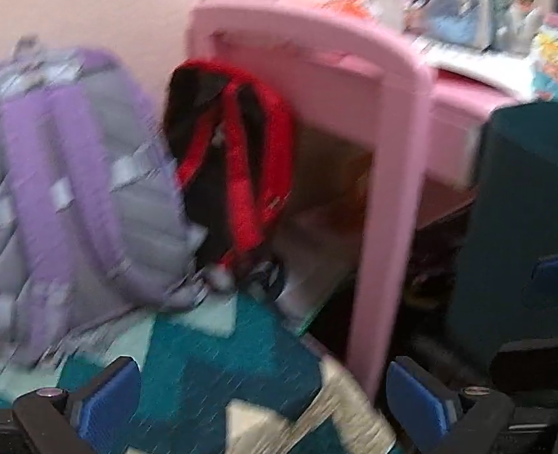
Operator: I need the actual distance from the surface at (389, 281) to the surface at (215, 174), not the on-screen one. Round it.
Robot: About 31 centimeters
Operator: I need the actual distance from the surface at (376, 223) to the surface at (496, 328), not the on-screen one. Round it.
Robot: About 20 centimeters
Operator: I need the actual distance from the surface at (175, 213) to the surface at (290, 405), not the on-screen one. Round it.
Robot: About 33 centimeters
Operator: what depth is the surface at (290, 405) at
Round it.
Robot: About 59 centimeters
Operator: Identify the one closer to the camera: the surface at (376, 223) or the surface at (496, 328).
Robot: The surface at (496, 328)
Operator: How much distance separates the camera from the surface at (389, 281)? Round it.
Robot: About 62 centimeters
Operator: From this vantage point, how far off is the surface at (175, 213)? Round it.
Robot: About 73 centimeters
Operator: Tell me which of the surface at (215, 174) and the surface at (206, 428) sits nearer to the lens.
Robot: The surface at (206, 428)
